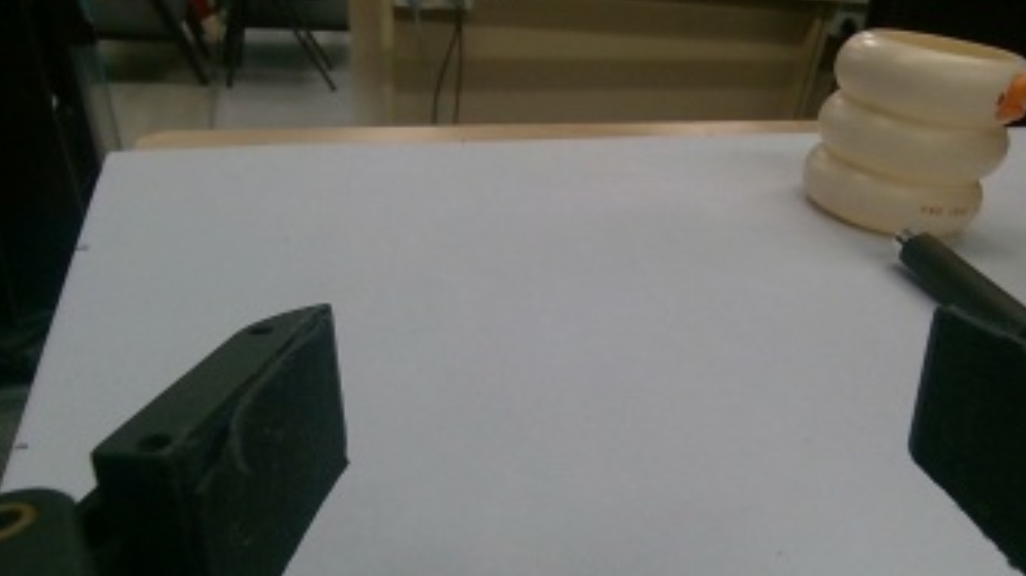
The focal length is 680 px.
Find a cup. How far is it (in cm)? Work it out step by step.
Location: (928, 97)
Edge pixels: (825, 105), (1003, 160)
Span in pixels = sqrt((1003 - 825)^2 + (160 - 105)^2) = 186 px
True span ≈ 9.8 cm
Distance = focal length * true span / span in pixels = 680 * 9.8 / 186 = 35.8 cm
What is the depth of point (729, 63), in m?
1.80
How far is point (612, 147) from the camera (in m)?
0.48
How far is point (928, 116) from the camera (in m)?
0.35
